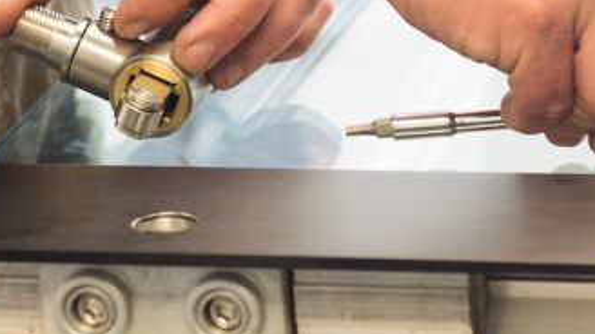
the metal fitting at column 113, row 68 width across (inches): 0.8
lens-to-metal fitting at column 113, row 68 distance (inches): 40.2
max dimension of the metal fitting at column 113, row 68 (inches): 2.5
